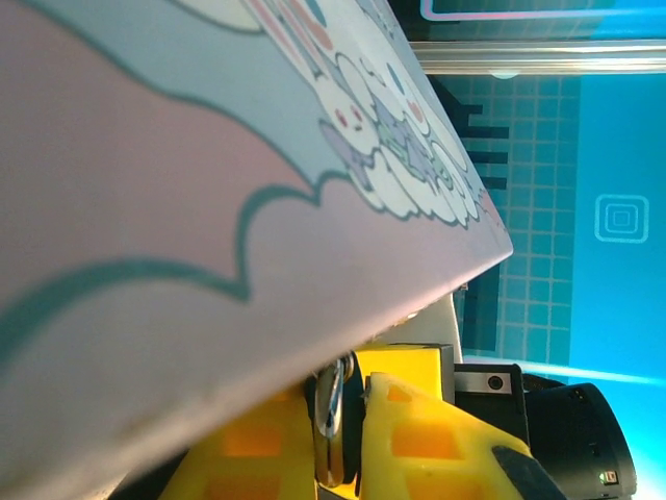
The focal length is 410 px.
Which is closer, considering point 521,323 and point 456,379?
point 456,379

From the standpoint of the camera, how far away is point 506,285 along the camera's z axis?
65.1cm

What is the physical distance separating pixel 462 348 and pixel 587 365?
18.6 centimetres

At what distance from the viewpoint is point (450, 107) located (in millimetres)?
694

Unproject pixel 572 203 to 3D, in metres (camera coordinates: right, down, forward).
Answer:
(0.385, -0.073, 0.645)

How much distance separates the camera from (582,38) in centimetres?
63.2

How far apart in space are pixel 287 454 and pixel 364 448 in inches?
0.46

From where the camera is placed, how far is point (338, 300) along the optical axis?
0.061m

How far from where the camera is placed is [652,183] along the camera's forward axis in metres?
0.626

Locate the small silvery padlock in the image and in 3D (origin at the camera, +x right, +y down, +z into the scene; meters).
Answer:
[331, 400], at (0.000, 0.026, 0.070)

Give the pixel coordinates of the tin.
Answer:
(209, 208)

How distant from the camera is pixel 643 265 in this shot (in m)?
0.617

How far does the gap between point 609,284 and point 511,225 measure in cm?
17.1

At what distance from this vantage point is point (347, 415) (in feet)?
0.236

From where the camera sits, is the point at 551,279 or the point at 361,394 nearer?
the point at 361,394

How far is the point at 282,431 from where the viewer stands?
0.068m

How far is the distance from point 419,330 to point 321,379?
130mm

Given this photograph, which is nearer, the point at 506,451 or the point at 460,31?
the point at 506,451

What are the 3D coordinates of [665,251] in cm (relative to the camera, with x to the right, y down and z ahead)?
(51.0, 0.3, 61.4)
